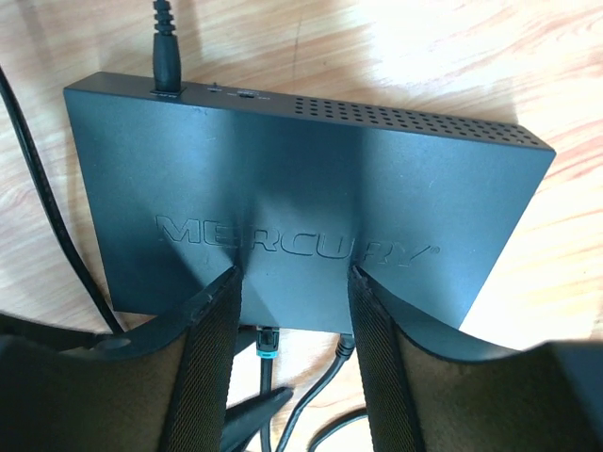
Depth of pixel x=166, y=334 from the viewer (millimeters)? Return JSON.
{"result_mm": 78}
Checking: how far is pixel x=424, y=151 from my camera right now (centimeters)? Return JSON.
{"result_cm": 11.9}
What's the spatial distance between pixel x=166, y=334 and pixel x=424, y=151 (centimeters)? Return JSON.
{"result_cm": 9.4}
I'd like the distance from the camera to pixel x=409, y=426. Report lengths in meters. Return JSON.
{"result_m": 0.070}
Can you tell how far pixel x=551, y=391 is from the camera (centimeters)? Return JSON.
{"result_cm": 3.5}
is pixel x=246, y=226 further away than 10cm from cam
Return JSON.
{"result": true}
